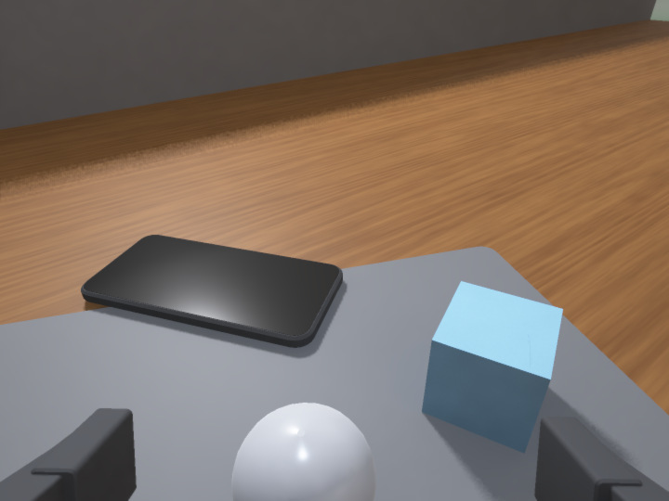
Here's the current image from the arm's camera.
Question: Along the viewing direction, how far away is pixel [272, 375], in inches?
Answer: 8.7 inches.

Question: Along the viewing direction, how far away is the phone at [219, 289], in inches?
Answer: 10.5 inches.

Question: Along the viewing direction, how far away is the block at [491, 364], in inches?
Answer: 6.7 inches.

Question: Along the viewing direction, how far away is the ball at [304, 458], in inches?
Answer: 5.3 inches.

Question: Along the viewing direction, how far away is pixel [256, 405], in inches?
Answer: 8.1 inches.

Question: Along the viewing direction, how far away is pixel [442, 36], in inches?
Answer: 36.5 inches.

